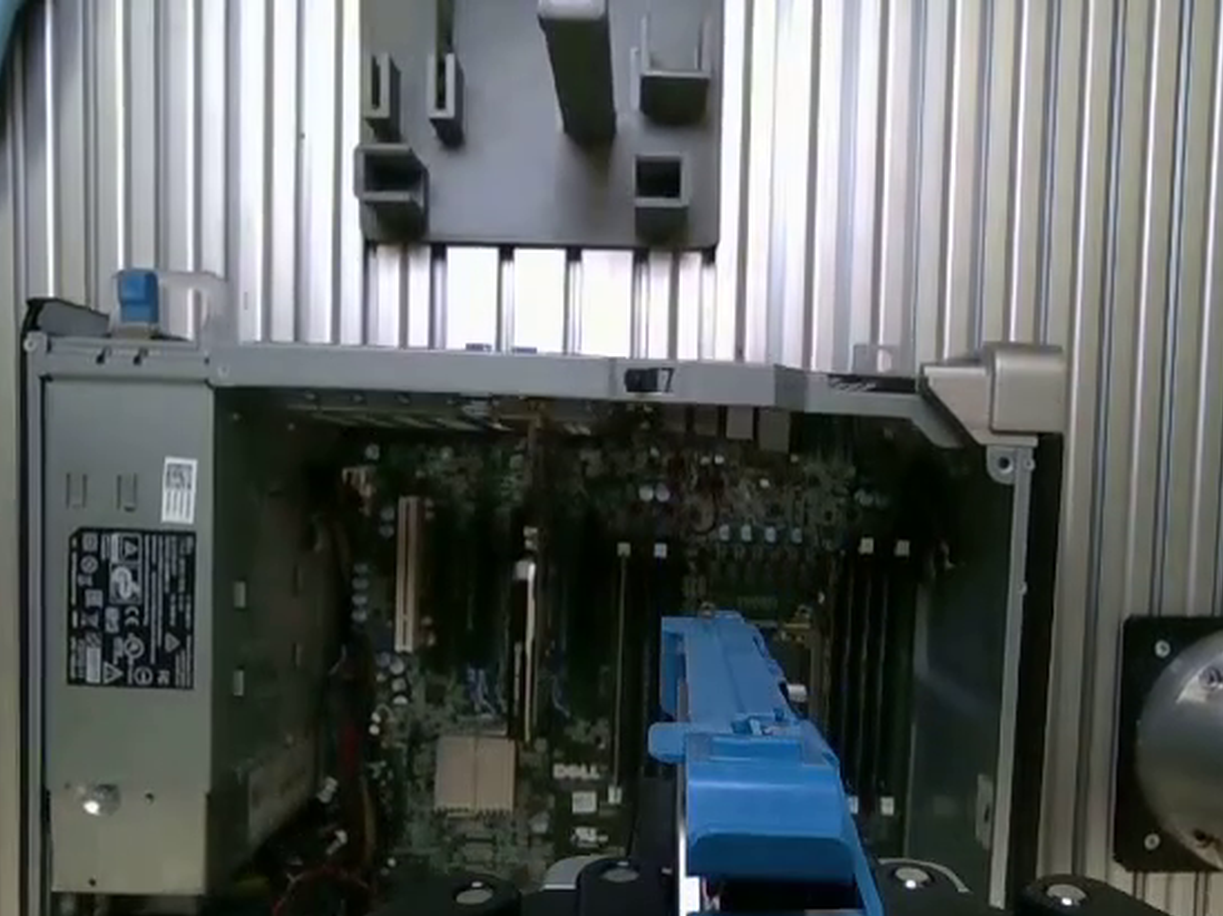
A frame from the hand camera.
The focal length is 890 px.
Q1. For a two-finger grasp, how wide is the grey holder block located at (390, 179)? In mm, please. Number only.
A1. 40

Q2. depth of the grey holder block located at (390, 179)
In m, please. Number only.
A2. 0.488

